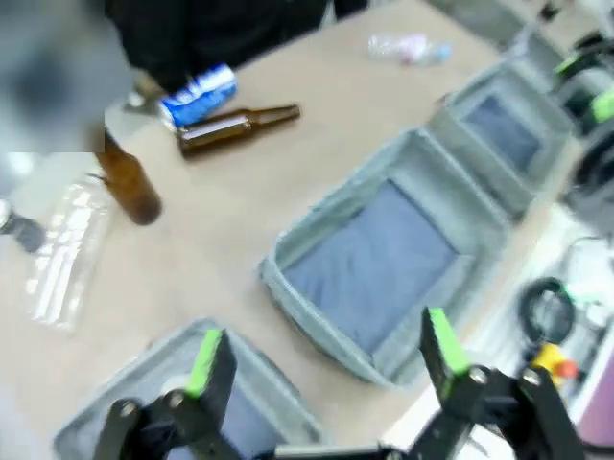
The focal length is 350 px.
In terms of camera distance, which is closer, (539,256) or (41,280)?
(41,280)

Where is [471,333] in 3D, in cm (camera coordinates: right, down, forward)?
(24.0, 14.5, 45.9)

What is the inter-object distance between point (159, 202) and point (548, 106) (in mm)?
748

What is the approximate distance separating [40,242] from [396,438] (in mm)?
667

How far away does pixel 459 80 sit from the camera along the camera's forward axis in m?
0.640

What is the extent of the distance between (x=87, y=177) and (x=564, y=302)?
3.157 ft

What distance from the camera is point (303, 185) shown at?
50.9 cm

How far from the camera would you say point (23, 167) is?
136.4cm

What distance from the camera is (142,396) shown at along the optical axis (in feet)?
1.207

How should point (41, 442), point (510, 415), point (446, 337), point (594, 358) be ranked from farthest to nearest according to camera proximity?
point (594, 358), point (41, 442), point (446, 337), point (510, 415)

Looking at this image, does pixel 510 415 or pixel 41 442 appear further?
pixel 41 442

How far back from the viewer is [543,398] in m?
0.075

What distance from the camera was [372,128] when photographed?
22.05 inches

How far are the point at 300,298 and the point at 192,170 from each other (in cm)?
28.1

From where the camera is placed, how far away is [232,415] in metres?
0.384

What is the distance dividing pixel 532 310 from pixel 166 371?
2.226 ft

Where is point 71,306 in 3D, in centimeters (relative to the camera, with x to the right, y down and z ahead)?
(-33.4, 10.0, 40.4)

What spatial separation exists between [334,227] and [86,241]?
1.185 feet

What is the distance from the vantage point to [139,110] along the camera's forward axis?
5.097 feet

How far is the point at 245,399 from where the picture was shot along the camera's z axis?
1.294 ft

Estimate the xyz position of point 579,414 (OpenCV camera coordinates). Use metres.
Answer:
(0.562, 0.371, 0.487)

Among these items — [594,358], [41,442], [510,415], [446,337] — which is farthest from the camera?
[594,358]

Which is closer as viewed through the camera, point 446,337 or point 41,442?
point 446,337
